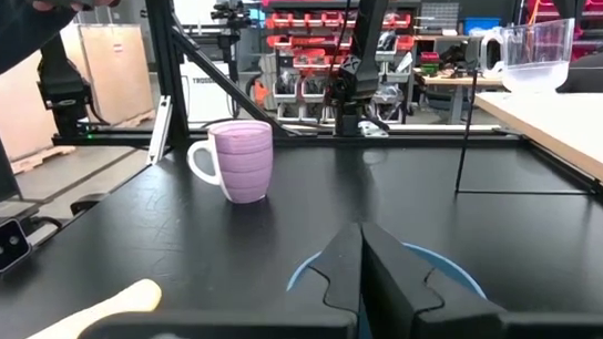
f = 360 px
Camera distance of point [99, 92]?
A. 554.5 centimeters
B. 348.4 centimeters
B.
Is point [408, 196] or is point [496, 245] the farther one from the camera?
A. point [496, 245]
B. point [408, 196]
B.
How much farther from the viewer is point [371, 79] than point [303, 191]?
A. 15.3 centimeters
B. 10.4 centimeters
A.
